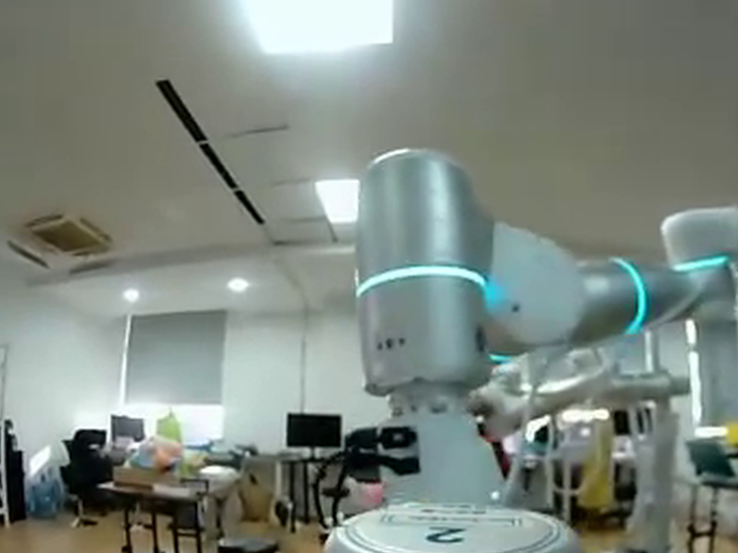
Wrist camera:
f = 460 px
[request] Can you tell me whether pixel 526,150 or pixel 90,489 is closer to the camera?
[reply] Pixel 526,150 is closest.
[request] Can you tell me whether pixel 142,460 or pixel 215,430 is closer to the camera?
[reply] Pixel 142,460 is closest.
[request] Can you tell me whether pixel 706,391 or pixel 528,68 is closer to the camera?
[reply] Pixel 528,68 is closest.
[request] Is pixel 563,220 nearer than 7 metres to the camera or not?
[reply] Yes.
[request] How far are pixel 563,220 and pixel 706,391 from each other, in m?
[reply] It comes to 2.37 metres.
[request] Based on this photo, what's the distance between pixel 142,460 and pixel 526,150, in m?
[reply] My estimate is 2.68 metres.
